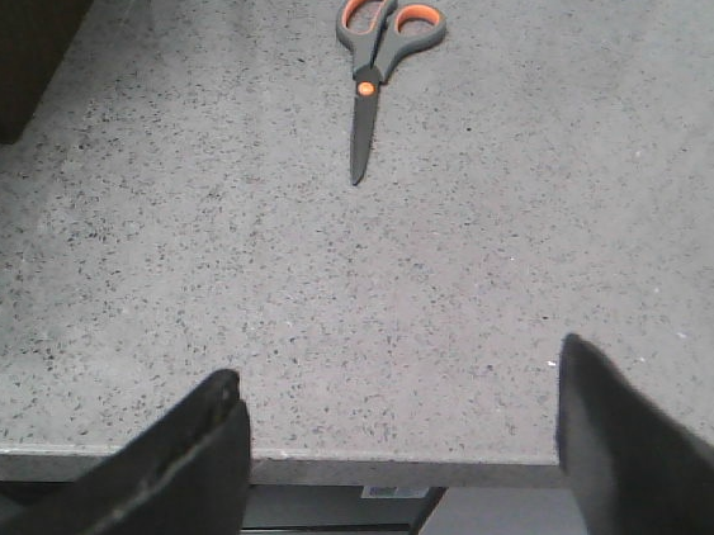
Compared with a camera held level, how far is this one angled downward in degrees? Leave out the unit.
55
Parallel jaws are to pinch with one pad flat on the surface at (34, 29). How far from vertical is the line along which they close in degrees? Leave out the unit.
90
